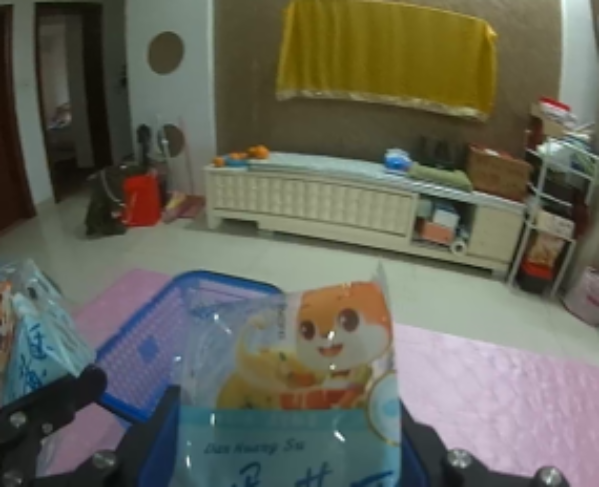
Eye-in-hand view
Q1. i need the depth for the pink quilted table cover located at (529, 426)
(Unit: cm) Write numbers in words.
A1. thirty-eight centimetres

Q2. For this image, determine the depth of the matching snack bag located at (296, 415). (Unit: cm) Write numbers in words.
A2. eight centimetres

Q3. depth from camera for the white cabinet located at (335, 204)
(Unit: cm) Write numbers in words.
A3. one hundred sixty-six centimetres

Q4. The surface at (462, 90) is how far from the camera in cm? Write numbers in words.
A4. one hundred forty-eight centimetres

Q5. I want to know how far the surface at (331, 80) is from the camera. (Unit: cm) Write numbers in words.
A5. one hundred sixty-three centimetres

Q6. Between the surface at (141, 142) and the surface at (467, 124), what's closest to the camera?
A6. the surface at (467, 124)

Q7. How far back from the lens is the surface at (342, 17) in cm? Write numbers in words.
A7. one hundred forty-seven centimetres

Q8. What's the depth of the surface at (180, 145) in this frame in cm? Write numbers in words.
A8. two hundred three centimetres

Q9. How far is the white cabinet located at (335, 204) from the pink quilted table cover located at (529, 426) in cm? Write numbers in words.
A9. one hundred thirty-eight centimetres

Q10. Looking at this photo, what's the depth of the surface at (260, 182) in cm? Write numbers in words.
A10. one hundred seventy-one centimetres

